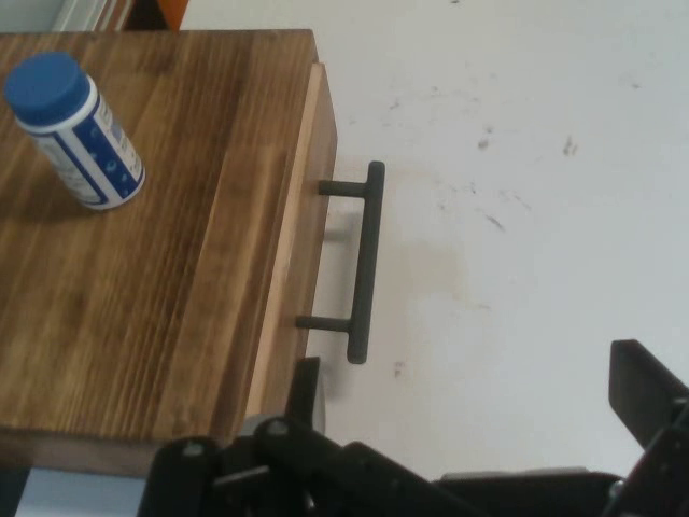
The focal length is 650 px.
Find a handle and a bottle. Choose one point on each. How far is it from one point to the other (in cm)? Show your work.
Handle: at (364, 262), depth ≈ 51.7 cm
Bottle: at (72, 131), depth ≈ 40.9 cm
Gap in the image plane ≈ 20.2 cm
Depth gap = 51.7 − 40.9 = 10.8 cm
Straight-line distance = √(gap in the image plane² + depth gap²) = √(20.2² + 10.8²) = 22.9 cm
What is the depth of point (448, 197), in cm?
62.0
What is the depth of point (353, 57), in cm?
73.0
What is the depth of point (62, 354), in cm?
42.2
